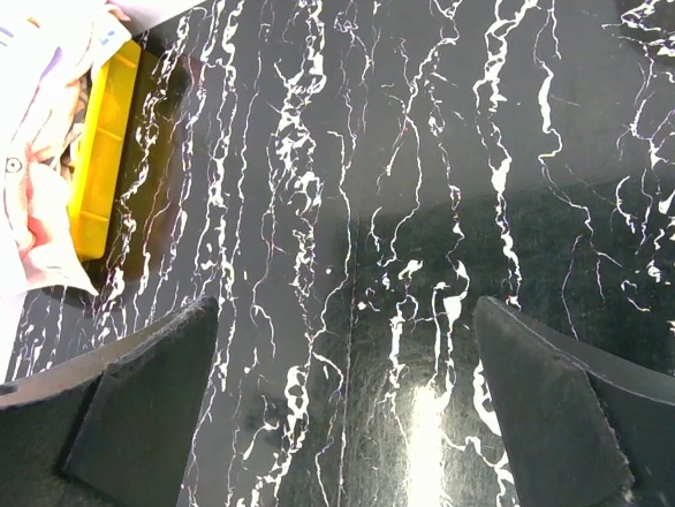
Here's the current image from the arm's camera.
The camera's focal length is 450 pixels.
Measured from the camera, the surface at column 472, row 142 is 0.369 meters away.
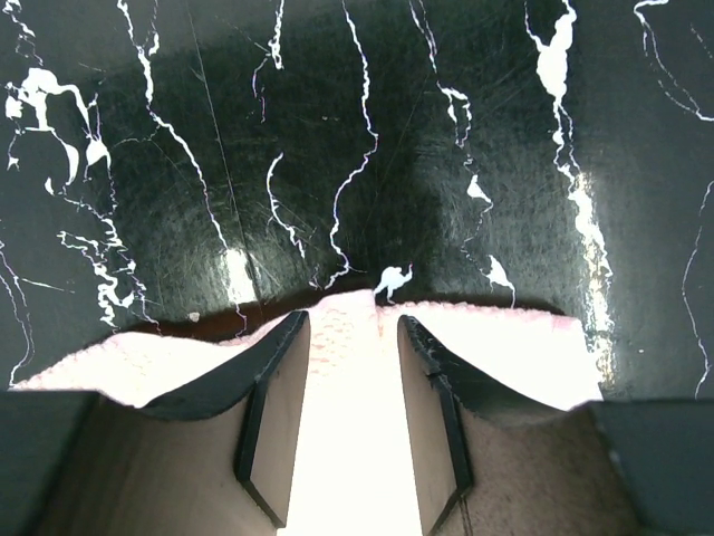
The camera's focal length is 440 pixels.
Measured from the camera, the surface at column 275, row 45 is 0.157 meters away.
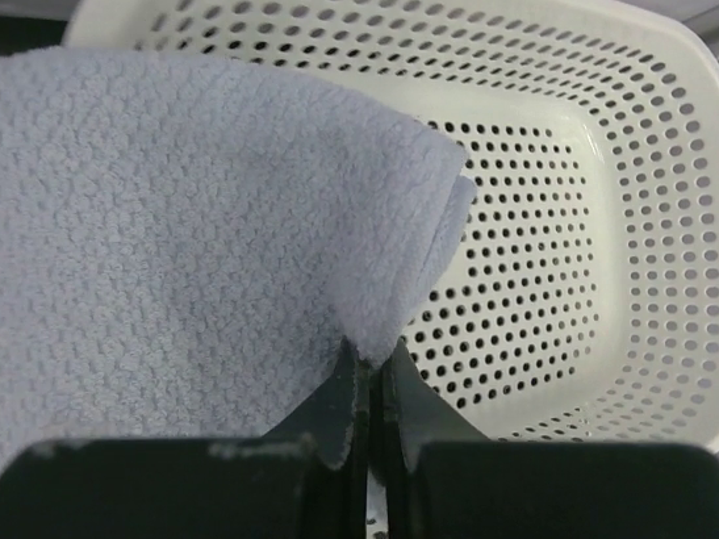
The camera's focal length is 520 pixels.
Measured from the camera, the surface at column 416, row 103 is 0.280 meters away.
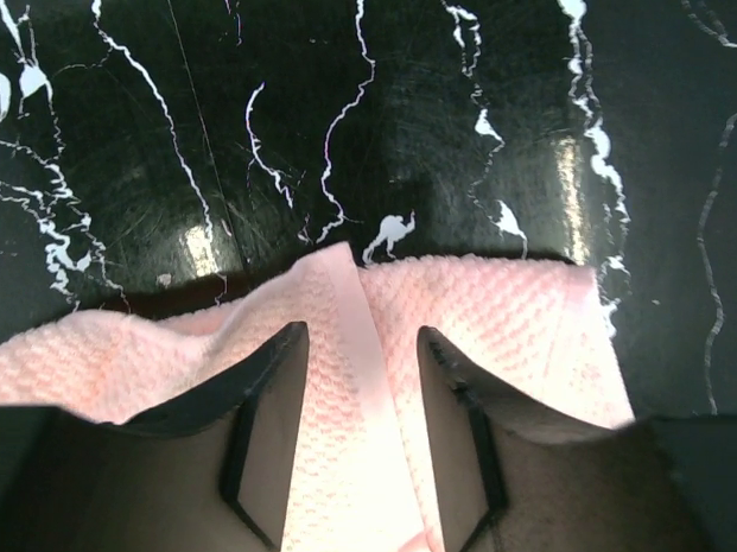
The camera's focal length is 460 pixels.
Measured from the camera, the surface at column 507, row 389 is 0.094 meters away.
